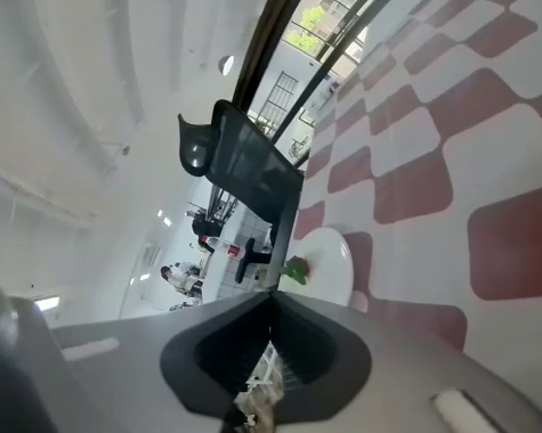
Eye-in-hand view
point [409, 240] camera distance (inches) = 5.3
depth of point [211, 154] (inches) = 29.3
point [386, 309] observed depth (inches) = 5.0
